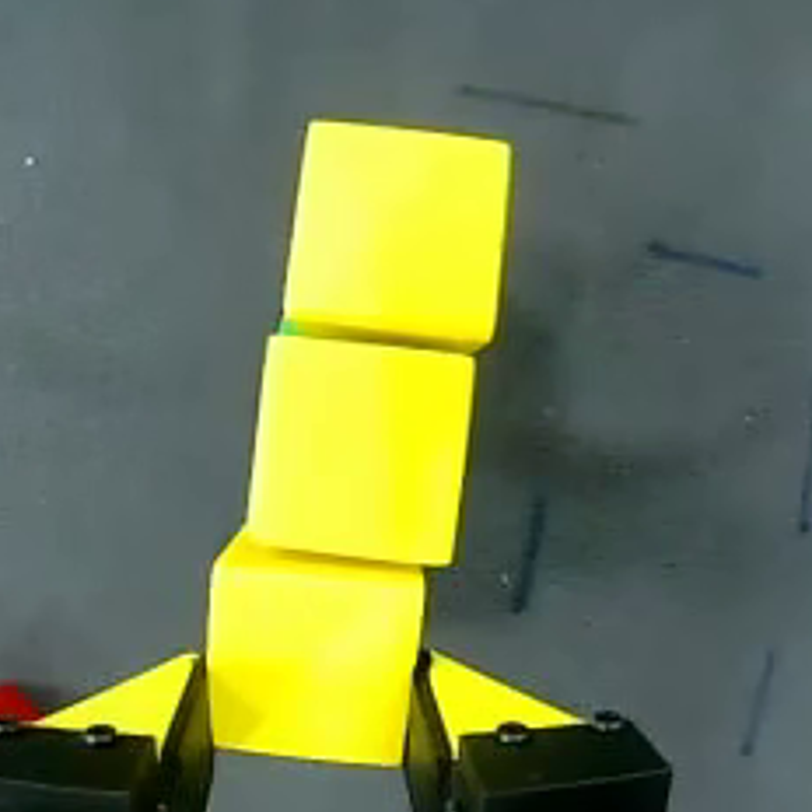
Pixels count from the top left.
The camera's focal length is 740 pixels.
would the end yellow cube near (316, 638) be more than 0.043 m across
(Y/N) N
